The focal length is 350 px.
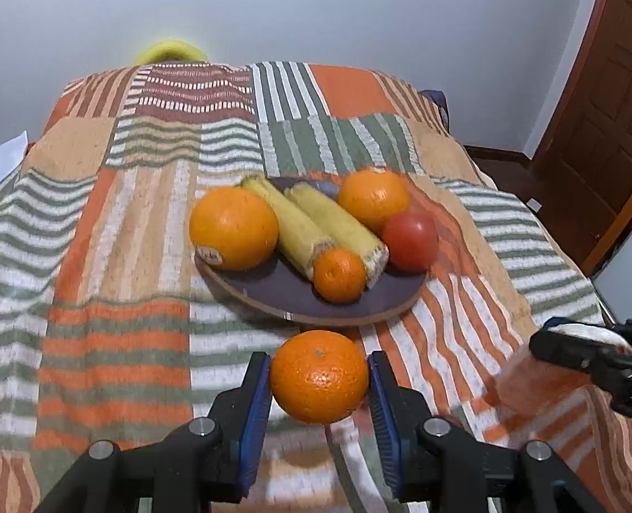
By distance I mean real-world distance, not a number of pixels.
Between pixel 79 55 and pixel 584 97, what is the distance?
8.053 feet

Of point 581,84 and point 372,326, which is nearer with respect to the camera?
point 372,326

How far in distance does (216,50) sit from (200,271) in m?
1.175

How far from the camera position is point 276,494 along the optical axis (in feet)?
0.494

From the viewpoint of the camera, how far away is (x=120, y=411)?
0.164 metres

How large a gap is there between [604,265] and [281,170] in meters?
1.326

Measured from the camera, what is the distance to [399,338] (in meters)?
0.239

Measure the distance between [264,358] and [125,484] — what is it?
6.3 cm

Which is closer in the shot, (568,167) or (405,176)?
(405,176)

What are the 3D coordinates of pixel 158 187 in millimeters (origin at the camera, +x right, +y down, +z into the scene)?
(-161, -72, 321)

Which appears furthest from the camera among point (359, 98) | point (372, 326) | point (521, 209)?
point (359, 98)

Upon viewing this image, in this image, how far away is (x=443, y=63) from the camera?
53.92 inches

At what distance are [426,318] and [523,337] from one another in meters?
0.104

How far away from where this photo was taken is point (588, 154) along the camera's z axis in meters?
1.462

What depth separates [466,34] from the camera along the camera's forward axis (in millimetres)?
1265

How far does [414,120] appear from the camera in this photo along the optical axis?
50.3cm

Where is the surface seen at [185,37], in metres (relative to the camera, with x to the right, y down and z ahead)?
(-0.472, -0.798, 0.998)

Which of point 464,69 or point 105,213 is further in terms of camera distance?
point 464,69

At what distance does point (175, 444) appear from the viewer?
6.7 centimetres

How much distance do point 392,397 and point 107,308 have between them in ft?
0.674

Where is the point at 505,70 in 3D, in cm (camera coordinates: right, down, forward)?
(100.8, -102.2, 145.2)

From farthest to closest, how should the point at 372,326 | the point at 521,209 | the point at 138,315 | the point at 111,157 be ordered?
1. the point at 521,209
2. the point at 111,157
3. the point at 372,326
4. the point at 138,315

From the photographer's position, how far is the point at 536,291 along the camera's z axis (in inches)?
11.92
